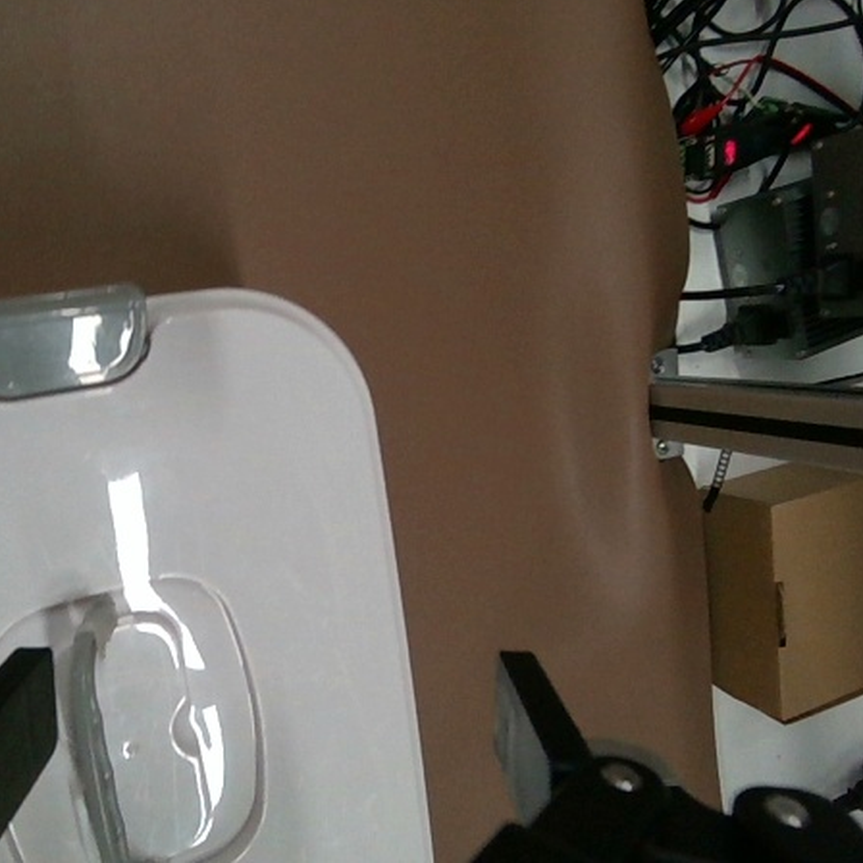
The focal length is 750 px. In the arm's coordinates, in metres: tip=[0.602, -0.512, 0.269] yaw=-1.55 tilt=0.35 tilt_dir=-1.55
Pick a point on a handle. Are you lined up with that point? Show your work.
Handle: at (95, 738)
Spot straight below the gripper: (181, 547)
Gap right in the image ≈ -0.036 m
Gap up in the image ≈ -0.063 m
Image right, in the arm's axes = (cos(yaw), sin(yaw)) = (cos(-1.55), sin(-1.55)) = (0.021, -1.000)
Image up, in the arm's axes = (-sin(yaw), cos(yaw)) = (1.000, 0.021)
Move = gap right * image right + gap up * image up = -0.036 * (0.021, -1.000) + (-0.063) * (1.000, 0.021) = (-0.064, 0.035) m
Target = tip + move = (0.602, -0.512) + (-0.064, 0.035) = (0.538, -0.477) m
Distance to move = sqrt((-0.064)^2 + 0.035^2) = 0.073 m
Lined up (within 0.02 m)? 0.073 >= 0.02, so no
